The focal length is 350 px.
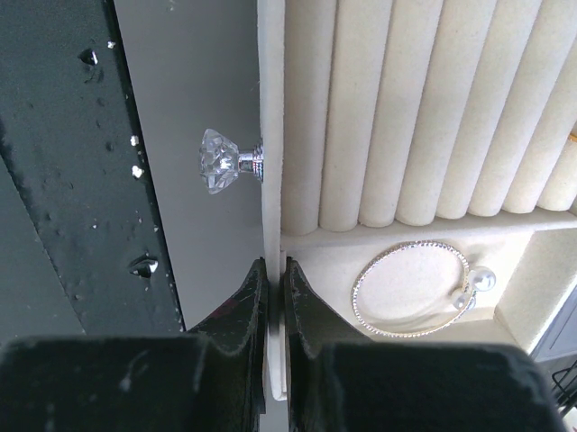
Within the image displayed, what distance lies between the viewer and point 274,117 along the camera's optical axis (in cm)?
11.5

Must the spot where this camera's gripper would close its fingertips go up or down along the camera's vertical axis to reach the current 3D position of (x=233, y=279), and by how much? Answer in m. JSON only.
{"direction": "down", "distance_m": 0.022}

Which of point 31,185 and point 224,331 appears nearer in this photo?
point 224,331

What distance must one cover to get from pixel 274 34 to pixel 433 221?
140mm

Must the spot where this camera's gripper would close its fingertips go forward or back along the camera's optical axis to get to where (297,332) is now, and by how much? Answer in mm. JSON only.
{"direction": "back", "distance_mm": 73}

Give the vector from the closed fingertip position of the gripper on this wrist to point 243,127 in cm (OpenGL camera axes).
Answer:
(-2.0, 6.9, -3.9)

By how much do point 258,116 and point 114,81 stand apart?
7.0 centimetres

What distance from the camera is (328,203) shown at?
185 mm

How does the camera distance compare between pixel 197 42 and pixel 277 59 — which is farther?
pixel 197 42

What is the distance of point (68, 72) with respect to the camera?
15.5 centimetres

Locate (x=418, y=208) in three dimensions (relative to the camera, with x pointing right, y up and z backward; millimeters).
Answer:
(70, 6, -190)

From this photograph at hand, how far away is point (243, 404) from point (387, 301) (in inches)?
7.84

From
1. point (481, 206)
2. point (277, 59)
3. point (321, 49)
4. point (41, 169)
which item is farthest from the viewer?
point (481, 206)

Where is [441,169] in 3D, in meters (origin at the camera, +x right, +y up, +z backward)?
(0.079, 0.025, -0.181)

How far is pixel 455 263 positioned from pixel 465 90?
11.5 cm

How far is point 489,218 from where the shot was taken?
201mm

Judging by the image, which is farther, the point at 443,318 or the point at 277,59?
the point at 443,318

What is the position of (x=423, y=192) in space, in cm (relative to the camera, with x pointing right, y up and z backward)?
(7.1, 1.4, -18.6)

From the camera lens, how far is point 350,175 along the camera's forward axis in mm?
176

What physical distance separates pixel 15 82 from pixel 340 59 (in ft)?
0.46

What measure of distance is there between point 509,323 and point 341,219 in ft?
0.56

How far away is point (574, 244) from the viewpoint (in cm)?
20.6

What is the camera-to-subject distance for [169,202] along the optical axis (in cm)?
20.3

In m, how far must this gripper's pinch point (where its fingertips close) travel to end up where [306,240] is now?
0.04

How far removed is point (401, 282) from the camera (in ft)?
0.76

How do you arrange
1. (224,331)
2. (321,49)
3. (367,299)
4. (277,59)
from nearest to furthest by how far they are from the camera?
(224,331)
(277,59)
(321,49)
(367,299)

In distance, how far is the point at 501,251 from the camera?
23.4 cm
